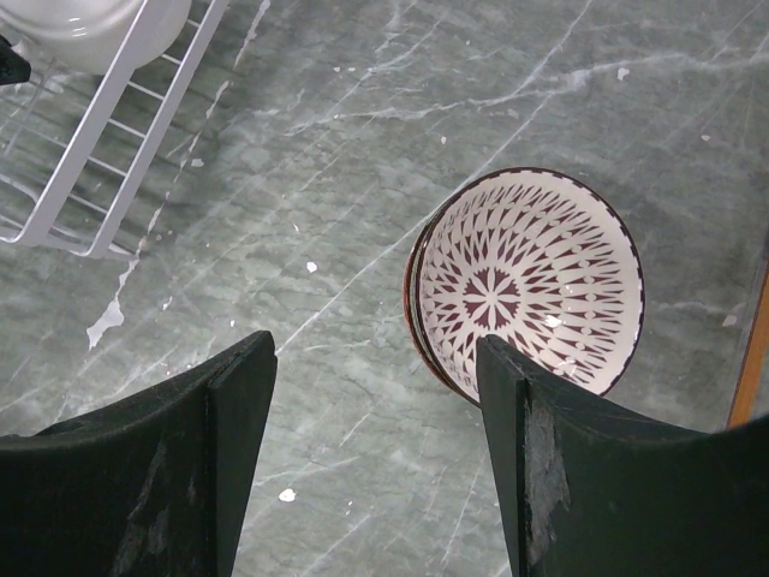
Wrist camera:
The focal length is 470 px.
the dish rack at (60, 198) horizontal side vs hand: left
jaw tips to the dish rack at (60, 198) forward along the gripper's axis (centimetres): 10
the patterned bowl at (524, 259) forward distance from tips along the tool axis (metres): 0.09
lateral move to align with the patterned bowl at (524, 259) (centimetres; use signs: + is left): -7
